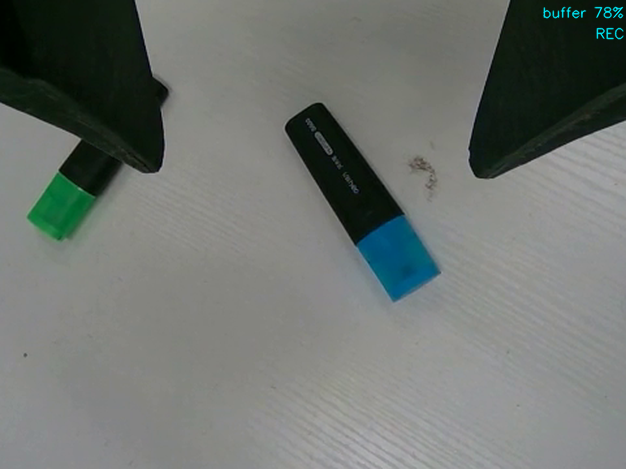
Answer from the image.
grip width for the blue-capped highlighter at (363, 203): 1.0 inches
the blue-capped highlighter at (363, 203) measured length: 4.1 inches
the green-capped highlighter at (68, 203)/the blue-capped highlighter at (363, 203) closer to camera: the blue-capped highlighter
